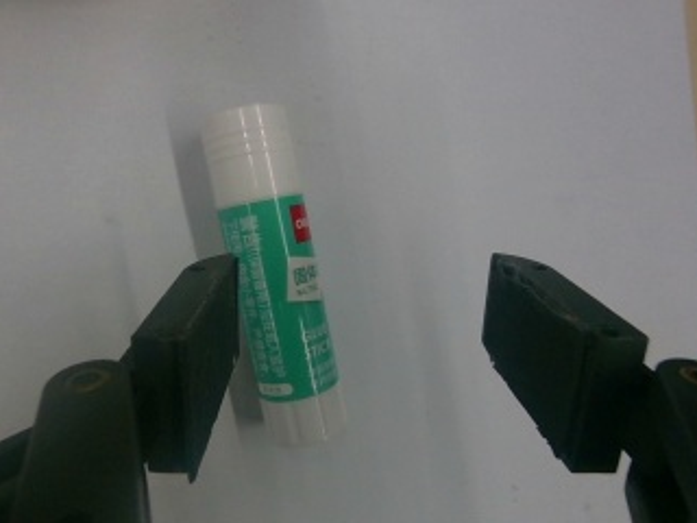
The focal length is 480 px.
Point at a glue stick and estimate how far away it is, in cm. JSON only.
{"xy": [279, 295], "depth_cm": 12.8}
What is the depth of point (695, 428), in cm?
5.6
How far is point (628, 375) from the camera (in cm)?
7.0
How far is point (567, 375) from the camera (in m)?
0.075
